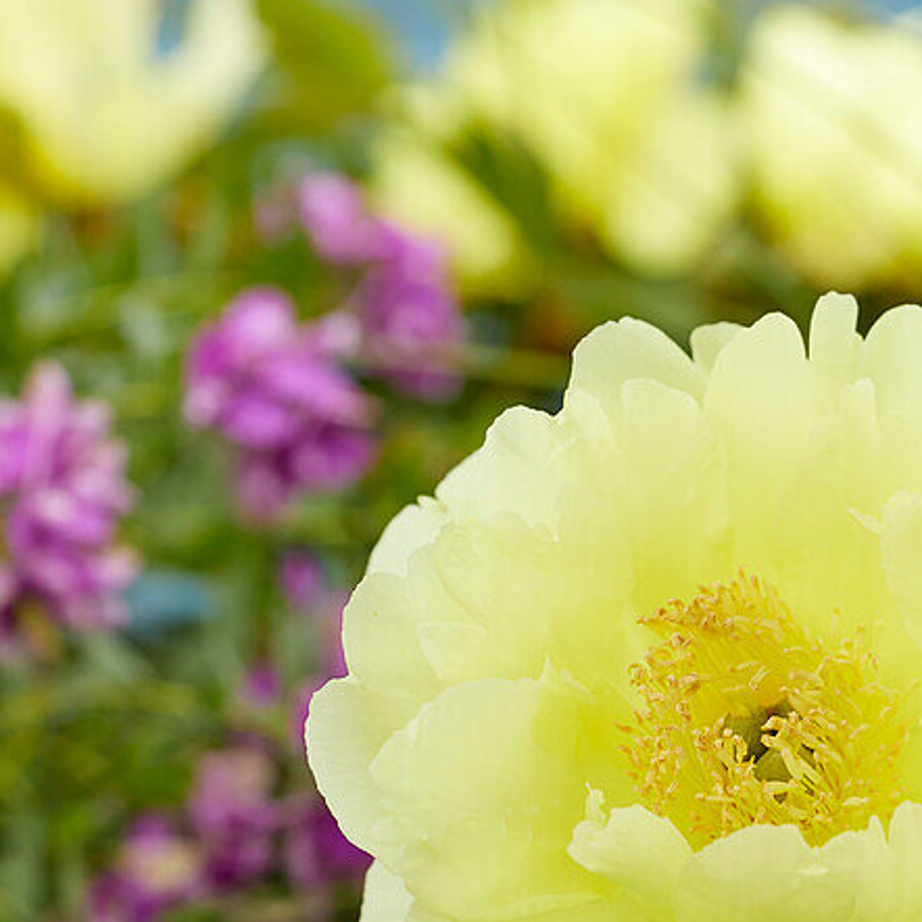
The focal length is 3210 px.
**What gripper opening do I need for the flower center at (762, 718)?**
Just about 0.05 metres.

